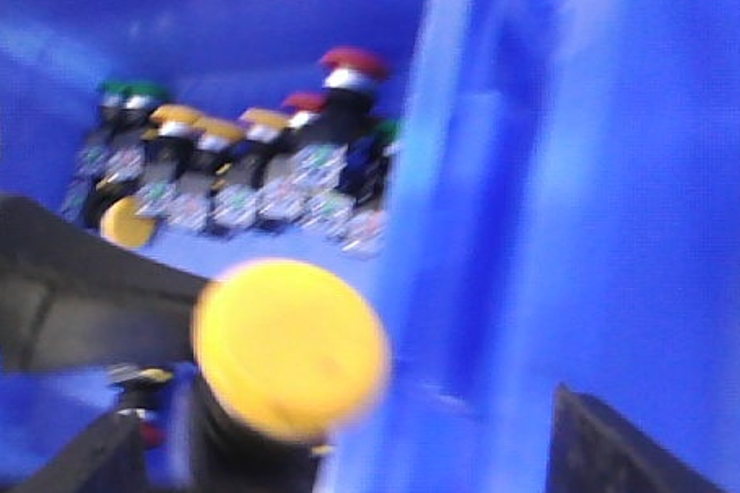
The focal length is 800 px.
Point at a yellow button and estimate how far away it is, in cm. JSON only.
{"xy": [290, 344], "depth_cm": 15.9}
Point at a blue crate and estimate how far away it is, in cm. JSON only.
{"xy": [618, 46], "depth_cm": 23.2}
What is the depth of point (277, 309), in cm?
16.3
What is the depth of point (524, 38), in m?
0.294
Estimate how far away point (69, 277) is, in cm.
17.4
